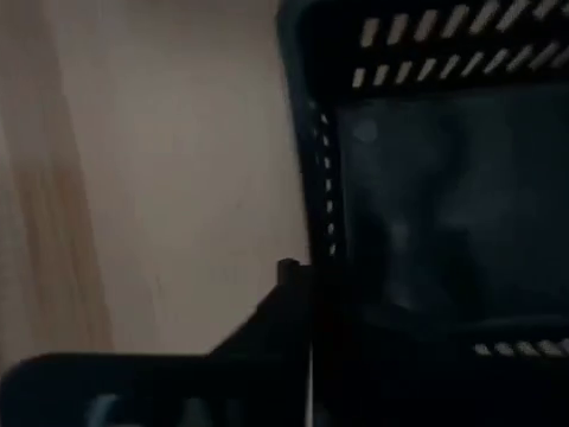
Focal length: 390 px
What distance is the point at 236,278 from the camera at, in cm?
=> 14.8 cm
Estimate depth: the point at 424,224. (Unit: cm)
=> 14.4 cm
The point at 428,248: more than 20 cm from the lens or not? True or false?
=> false
